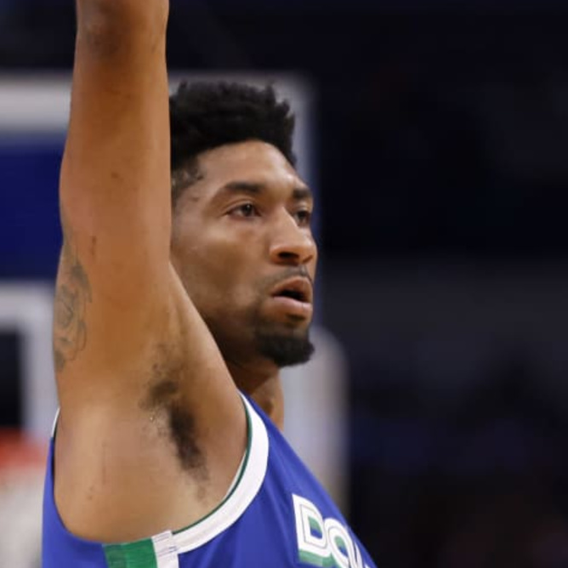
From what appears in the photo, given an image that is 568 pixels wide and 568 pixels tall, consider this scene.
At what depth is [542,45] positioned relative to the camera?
23827mm

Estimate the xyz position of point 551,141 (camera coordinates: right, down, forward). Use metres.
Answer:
(1.47, -0.78, 25.63)

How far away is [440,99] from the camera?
25435mm

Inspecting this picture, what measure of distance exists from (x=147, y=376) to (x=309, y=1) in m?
18.2

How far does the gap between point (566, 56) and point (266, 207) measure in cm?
1867

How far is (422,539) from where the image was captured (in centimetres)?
2415

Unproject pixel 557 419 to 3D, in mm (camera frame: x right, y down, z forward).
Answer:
(1462, 725, 24966)

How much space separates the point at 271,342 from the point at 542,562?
18328 mm

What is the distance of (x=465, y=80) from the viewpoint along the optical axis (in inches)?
998

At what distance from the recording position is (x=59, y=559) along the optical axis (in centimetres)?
515

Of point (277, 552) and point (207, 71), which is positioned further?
point (207, 71)

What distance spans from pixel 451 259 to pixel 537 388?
0.84 m

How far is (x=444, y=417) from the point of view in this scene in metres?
24.9

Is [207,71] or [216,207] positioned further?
[207,71]

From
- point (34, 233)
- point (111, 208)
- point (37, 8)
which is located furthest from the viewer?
point (37, 8)

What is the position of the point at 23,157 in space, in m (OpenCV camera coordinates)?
(-0.88, -0.43, 15.82)

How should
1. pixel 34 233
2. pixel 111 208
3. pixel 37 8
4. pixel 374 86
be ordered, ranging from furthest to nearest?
pixel 374 86 > pixel 37 8 > pixel 34 233 > pixel 111 208

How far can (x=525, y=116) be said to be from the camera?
25.6m

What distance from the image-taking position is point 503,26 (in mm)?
23199

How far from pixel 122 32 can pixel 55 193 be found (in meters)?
10.9

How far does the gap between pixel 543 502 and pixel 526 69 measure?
2.50 m

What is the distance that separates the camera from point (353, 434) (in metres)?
24.8

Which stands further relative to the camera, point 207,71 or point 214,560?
point 207,71
